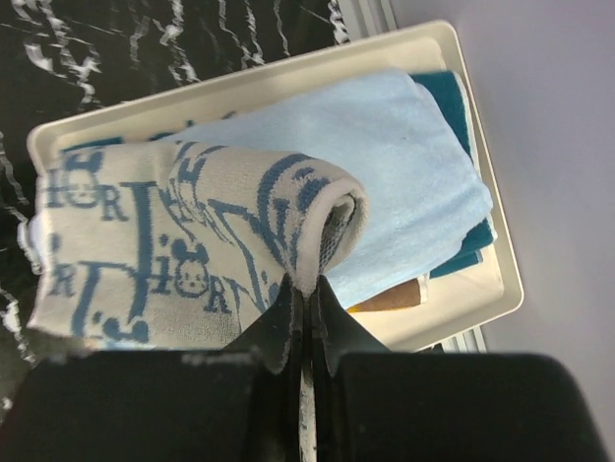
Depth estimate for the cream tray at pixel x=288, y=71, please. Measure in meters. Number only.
0.341
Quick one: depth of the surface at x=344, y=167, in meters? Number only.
0.295
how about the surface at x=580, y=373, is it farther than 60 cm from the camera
No.
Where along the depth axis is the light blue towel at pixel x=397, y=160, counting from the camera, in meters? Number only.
0.300
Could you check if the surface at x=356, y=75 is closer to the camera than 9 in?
No.
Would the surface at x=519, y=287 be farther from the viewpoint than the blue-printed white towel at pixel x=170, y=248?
Yes.
